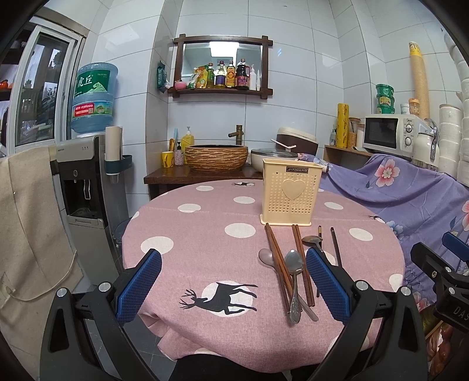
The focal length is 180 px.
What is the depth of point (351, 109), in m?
1.14
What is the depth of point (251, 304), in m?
0.21
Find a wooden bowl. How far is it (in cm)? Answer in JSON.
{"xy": [210, 158], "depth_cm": 91.7}
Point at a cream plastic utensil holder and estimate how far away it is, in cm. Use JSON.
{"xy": [290, 183], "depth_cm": 39.6}
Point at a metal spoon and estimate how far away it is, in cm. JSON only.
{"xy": [308, 240], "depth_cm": 35.7}
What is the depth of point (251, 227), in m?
0.42
